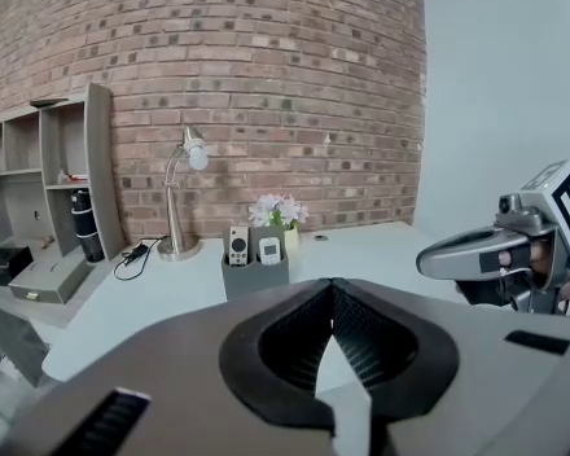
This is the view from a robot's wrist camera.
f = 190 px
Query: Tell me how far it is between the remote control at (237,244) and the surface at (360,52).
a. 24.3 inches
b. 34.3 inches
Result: b.
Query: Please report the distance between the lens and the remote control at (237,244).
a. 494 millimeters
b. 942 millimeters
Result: a.
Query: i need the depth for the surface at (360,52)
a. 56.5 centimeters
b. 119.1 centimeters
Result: a.
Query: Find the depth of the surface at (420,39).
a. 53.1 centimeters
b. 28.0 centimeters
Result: a.
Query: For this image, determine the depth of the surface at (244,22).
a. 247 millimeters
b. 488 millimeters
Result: b.
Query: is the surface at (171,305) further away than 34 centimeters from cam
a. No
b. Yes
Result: b.
